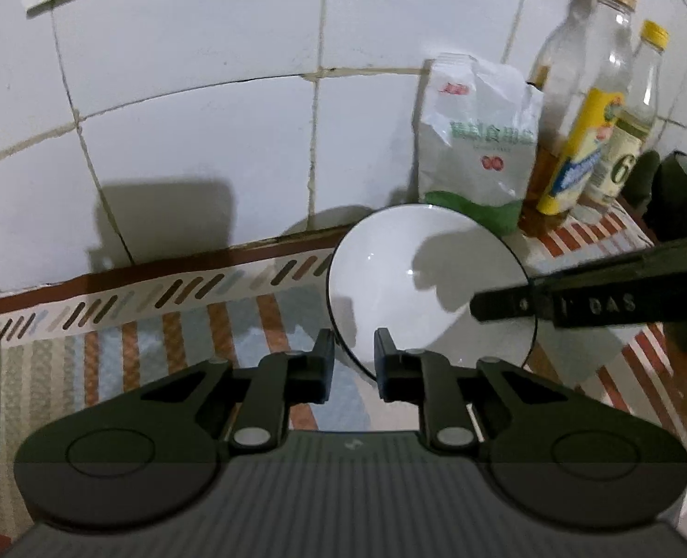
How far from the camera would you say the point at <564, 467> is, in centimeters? 4.6 cm
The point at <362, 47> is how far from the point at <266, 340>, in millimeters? 191 mm
